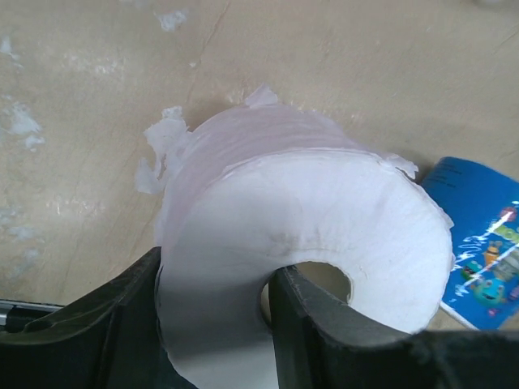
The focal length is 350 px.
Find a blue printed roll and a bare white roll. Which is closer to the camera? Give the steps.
Blue printed roll: at (512, 231), depth: about 23.6 cm
Bare white roll: at (284, 198), depth: about 11.0 cm
Compare the depths: 11.0 < 23.6
Closer: bare white roll
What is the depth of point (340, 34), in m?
0.282
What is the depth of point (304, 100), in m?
0.291
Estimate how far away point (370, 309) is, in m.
0.135
